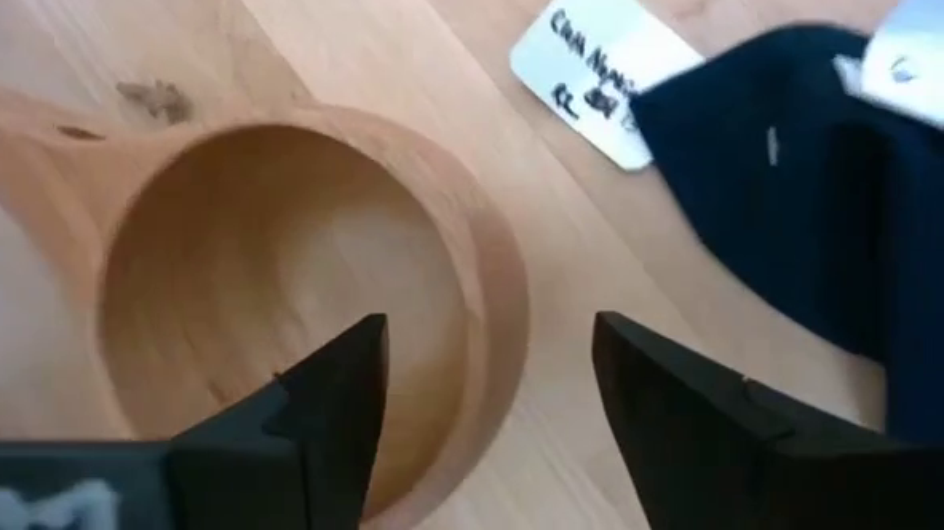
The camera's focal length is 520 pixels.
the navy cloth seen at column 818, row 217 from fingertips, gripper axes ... 0.073 m to the right, 0.022 m up, 0.013 m forward
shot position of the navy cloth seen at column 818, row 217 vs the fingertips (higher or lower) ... higher
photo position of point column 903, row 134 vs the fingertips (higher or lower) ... higher
